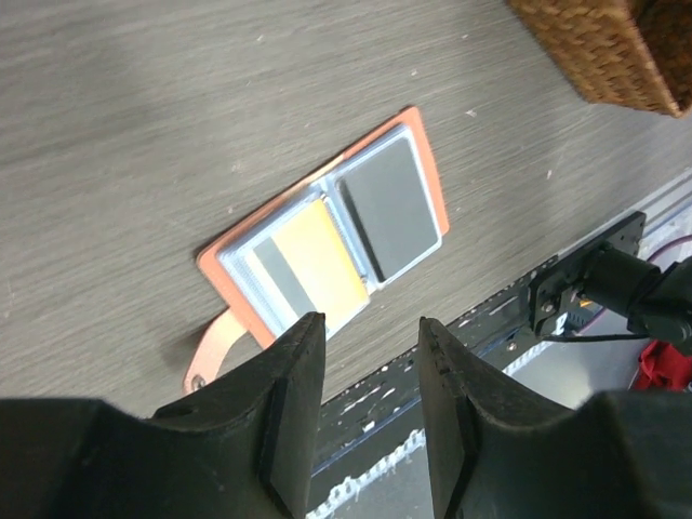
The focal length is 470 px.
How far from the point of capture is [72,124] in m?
0.199

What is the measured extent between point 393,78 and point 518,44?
0.362 feet

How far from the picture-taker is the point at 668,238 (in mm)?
604

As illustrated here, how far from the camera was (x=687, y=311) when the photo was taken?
1.282 ft

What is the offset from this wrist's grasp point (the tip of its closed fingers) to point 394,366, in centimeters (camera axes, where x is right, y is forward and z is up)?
(3.3, 23.6, -6.9)

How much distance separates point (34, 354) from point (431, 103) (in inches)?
10.11

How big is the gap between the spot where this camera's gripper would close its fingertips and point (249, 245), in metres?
0.119

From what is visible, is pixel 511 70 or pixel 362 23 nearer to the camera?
pixel 362 23

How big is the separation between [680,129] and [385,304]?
429 mm

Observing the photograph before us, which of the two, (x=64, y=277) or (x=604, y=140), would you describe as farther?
(x=604, y=140)

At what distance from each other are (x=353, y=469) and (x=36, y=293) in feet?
0.955

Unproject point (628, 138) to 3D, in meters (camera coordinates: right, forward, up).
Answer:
(0.286, 0.451, 0.122)

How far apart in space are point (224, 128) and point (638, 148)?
0.441 meters

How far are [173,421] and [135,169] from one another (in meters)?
0.201

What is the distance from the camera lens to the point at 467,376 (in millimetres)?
88

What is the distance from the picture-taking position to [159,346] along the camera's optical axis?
0.260 m

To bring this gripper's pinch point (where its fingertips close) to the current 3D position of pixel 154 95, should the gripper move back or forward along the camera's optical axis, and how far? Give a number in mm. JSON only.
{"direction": "forward", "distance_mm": 61}

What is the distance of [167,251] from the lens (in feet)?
0.793

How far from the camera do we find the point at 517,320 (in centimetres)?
46.5

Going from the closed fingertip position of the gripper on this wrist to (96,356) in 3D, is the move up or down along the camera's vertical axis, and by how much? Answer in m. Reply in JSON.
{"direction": "down", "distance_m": 0.030}

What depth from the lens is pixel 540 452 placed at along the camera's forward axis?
44mm

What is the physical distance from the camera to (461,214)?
354mm

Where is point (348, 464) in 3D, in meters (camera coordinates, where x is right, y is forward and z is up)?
(0.003, 0.398, -0.175)

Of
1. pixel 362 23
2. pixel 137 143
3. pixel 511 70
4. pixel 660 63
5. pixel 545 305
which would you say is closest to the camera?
pixel 137 143

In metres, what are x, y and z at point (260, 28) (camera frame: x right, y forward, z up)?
(-0.040, 0.222, 0.108)

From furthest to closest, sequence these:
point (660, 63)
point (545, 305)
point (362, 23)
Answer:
1. point (545, 305)
2. point (660, 63)
3. point (362, 23)

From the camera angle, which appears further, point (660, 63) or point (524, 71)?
point (660, 63)
